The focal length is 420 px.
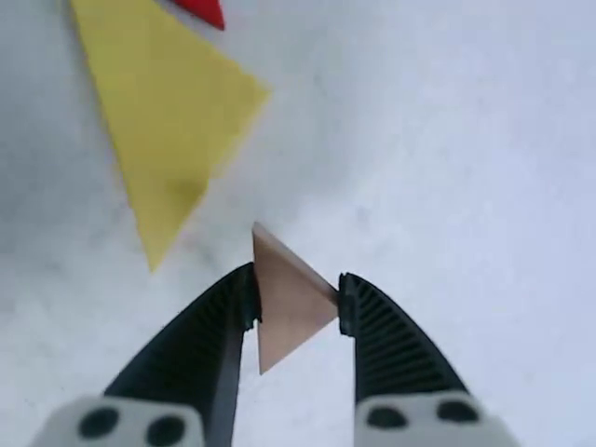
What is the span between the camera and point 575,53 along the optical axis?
0.497 feet

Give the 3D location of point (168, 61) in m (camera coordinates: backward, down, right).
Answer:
(-0.122, -0.047, -0.041)

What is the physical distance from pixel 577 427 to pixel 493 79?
7.43 inches

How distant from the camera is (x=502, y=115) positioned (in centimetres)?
15.3

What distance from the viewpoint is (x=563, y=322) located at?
0.193 m

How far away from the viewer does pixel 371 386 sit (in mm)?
84

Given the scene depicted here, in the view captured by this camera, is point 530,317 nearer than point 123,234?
No

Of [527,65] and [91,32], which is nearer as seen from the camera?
[91,32]

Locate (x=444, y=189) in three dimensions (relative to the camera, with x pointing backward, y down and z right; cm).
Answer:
(-15.7, -1.3, 5.1)

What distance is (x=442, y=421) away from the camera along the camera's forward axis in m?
0.073

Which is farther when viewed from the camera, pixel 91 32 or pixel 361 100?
pixel 361 100

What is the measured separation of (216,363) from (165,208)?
64 millimetres

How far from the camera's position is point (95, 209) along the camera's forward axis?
0.429 feet

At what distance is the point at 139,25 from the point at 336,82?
60 mm

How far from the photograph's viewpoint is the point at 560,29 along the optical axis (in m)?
0.147

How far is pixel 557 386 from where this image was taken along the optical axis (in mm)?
205

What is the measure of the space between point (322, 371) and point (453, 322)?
5.9cm
